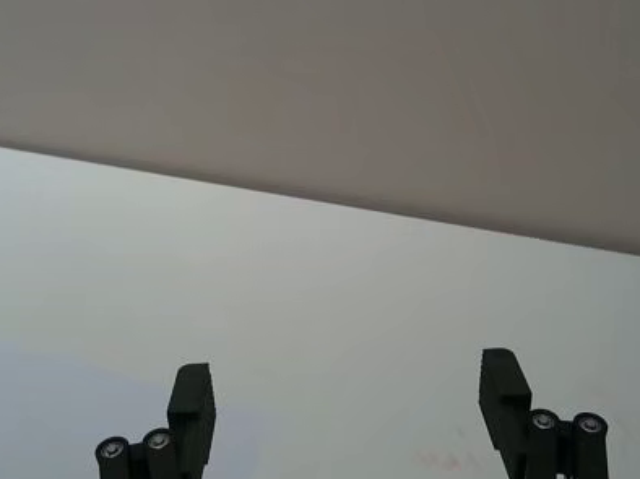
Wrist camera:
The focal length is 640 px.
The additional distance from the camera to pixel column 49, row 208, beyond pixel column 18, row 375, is 11.5 centimetres.
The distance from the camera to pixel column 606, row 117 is 36.6 centimetres.
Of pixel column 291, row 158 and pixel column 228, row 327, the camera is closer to pixel column 228, row 327.
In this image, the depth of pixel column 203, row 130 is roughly 45.2 centimetres.
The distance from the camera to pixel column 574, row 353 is 34.4 centimetres.
